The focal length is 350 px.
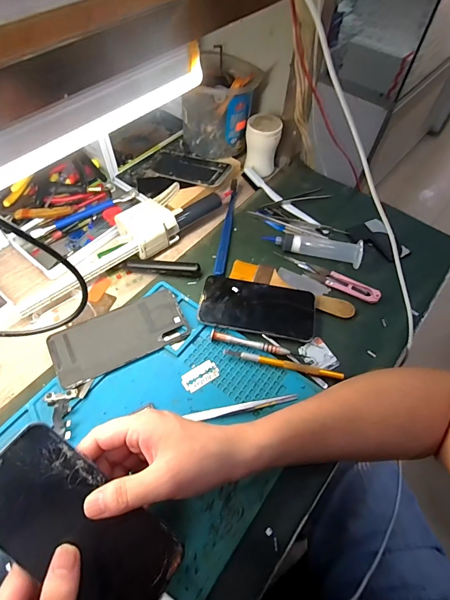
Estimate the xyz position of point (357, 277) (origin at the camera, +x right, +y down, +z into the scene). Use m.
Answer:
(0.182, -0.031, 0.474)

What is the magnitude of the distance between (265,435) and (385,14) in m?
1.143

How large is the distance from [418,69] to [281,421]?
1212 mm

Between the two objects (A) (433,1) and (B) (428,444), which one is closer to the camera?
(B) (428,444)

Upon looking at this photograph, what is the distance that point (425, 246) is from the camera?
503mm

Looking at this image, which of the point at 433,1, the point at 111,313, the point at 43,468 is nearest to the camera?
the point at 43,468

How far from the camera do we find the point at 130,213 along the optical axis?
0.458 m

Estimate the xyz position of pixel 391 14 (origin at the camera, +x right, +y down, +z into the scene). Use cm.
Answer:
(43.5, -74.9, 90.3)

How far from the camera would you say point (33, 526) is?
24.5 centimetres

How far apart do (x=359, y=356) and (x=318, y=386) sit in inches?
2.63

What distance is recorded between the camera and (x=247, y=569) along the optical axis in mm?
298

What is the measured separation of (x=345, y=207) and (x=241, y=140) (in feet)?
0.660

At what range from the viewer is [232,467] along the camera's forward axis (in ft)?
0.881

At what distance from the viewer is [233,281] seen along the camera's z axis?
0.440 m

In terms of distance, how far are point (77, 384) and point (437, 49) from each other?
4.634 ft

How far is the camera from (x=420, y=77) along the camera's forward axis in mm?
1093

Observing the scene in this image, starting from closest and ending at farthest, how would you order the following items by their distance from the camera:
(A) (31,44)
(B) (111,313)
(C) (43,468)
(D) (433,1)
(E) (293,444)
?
1. (A) (31,44)
2. (C) (43,468)
3. (E) (293,444)
4. (B) (111,313)
5. (D) (433,1)

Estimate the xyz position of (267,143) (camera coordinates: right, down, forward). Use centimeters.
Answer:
(6.5, -24.1, 53.3)

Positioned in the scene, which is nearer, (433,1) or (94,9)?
(94,9)

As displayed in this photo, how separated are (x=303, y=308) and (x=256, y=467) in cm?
20.6

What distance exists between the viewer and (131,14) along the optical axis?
9.36 inches

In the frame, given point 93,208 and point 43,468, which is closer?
point 43,468

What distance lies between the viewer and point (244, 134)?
1.822ft
